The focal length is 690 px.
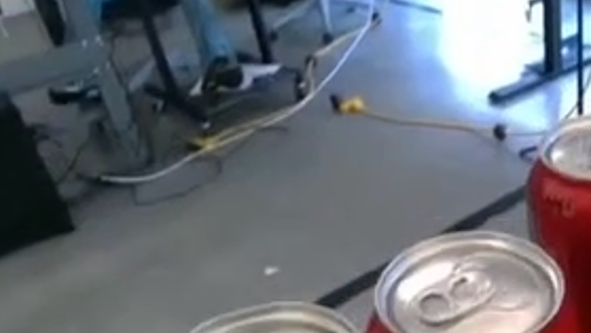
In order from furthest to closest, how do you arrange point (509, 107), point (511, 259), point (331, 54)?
1. point (331, 54)
2. point (509, 107)
3. point (511, 259)

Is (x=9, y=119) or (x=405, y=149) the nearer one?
(x=9, y=119)

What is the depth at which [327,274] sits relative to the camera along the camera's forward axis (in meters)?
2.158

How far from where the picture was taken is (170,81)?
135.25 inches

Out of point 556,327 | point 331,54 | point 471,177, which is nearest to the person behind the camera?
point 556,327

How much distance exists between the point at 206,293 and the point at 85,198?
98.3 cm

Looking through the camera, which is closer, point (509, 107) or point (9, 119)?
point (9, 119)

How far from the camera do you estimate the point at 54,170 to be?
313.6 centimetres

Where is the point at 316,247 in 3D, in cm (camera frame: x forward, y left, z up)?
(231.9, -7.6, -27.0)

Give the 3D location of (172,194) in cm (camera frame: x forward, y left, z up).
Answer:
(287.6, 46.4, -11.7)

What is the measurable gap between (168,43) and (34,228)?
4.341 feet

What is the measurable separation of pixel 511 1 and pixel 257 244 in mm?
2660

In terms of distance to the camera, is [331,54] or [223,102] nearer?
[223,102]

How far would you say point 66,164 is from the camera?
10.332 feet

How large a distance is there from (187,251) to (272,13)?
235.5cm

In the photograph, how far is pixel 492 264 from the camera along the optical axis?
19.5 centimetres

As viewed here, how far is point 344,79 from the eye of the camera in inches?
143.65

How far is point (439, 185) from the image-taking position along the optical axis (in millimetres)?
2498

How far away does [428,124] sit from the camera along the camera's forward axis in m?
2.971

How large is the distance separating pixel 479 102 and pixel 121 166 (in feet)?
5.159

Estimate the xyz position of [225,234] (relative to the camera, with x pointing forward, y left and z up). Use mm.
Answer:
(2519, 233, -244)

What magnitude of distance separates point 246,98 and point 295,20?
1116 mm

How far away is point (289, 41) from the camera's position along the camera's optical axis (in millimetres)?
4226
